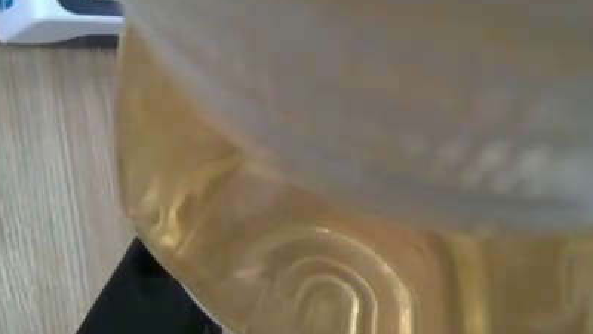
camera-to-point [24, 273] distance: 263 millimeters
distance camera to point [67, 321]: 277 millimeters
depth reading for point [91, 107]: 293 millimeters
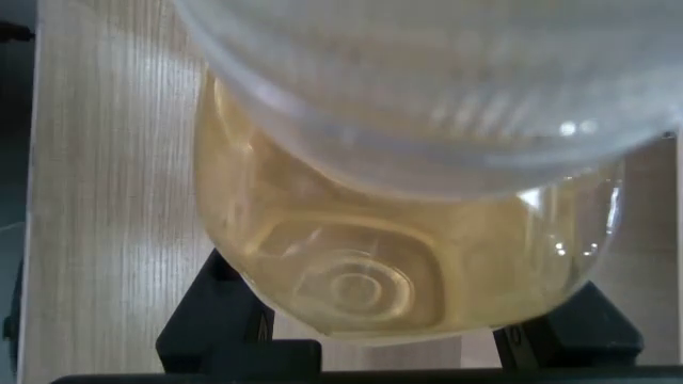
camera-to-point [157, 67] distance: 189 millimeters
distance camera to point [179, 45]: 198 millimeters
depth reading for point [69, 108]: 162 millimeters
